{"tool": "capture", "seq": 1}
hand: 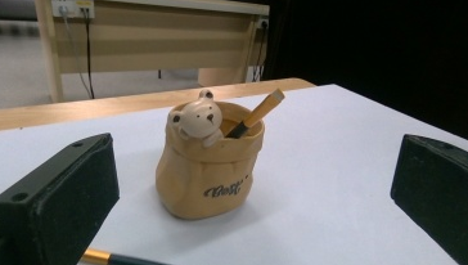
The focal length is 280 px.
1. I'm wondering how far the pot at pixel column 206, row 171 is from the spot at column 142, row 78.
2.37 m.
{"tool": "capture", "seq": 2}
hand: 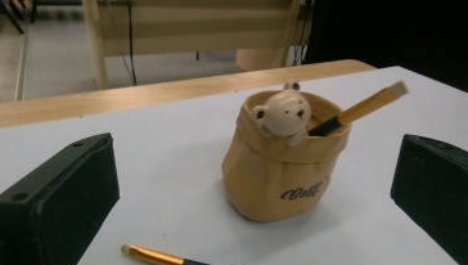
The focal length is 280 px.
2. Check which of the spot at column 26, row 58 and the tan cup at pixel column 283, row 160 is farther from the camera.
The spot at column 26, row 58.
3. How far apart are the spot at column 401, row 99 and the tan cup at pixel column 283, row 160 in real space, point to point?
0.36 m.
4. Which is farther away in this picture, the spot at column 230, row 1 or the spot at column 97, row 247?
The spot at column 230, row 1.
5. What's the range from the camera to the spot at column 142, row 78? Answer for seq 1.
2.39 m.
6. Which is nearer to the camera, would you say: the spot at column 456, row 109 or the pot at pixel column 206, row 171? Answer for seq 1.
The pot at pixel column 206, row 171.
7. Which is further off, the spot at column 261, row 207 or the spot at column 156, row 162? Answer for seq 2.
The spot at column 156, row 162.
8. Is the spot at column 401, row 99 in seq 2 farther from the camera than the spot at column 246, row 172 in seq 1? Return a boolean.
True
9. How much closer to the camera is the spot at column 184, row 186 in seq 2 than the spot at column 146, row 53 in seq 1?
1.32 m.
